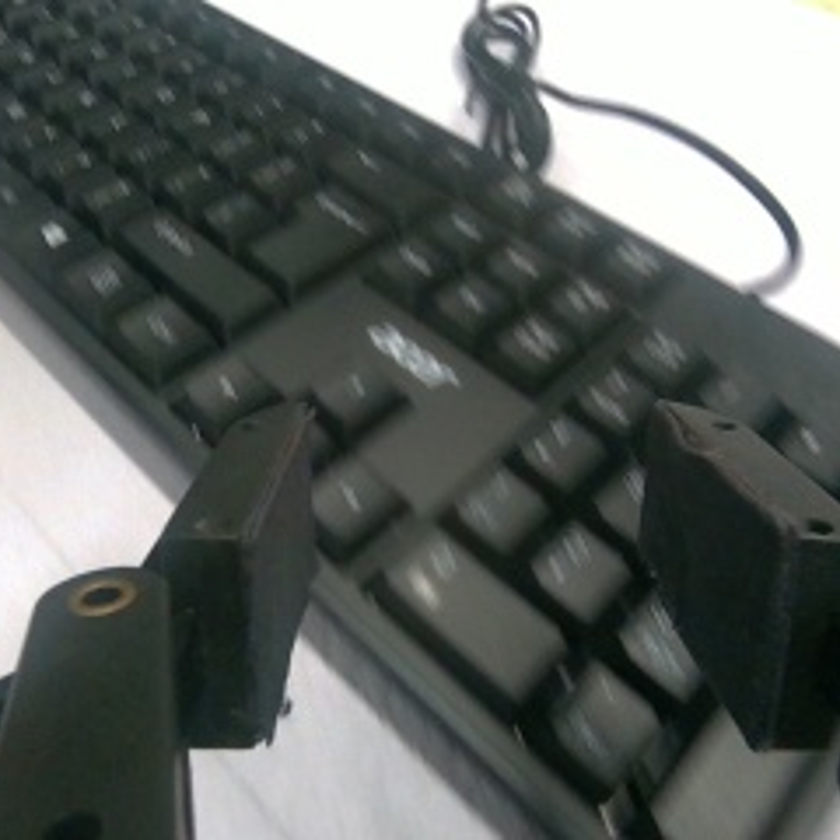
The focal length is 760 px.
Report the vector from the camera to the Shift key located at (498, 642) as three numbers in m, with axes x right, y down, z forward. (0.015, 0.038, 0.129)
